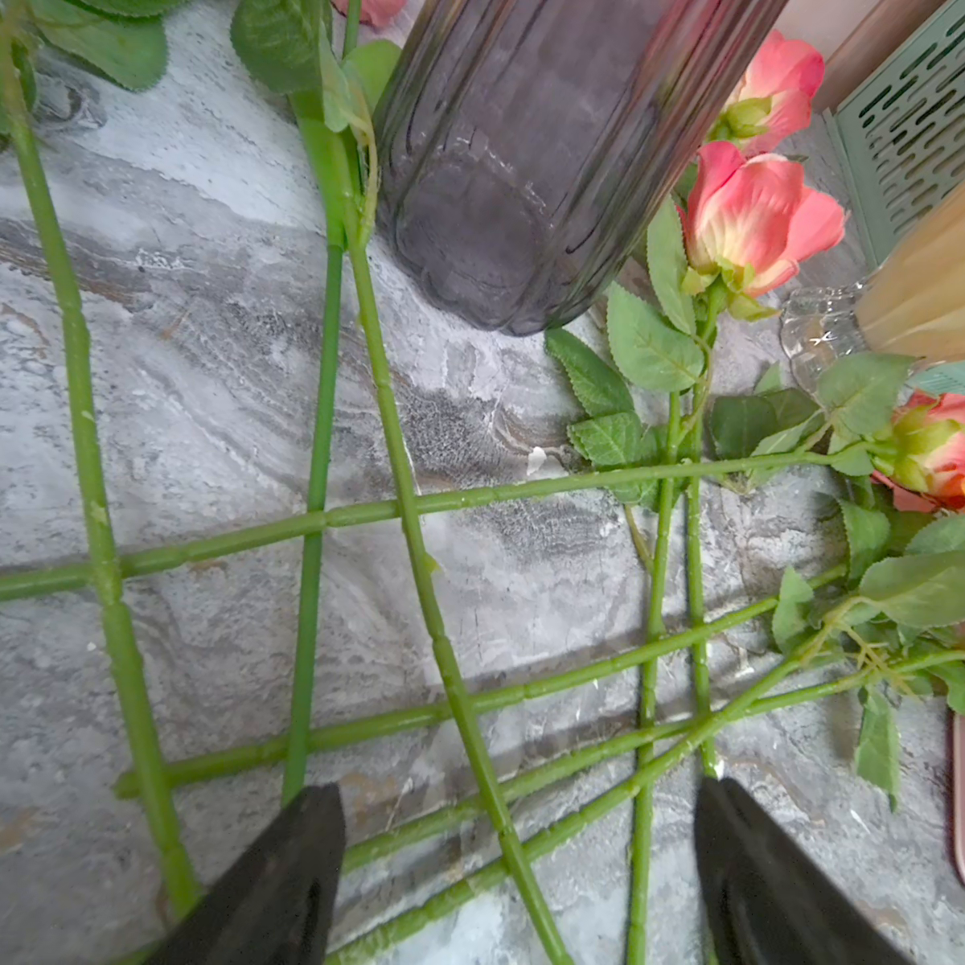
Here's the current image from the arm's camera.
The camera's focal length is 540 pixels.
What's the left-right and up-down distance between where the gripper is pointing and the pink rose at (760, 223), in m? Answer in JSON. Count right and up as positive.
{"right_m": 0.104, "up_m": 0.080}
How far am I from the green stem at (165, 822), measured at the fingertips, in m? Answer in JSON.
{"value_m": 0.082}
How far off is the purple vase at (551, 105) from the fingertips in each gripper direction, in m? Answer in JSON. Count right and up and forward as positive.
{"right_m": 0.009, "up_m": 0.109, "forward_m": 0.111}
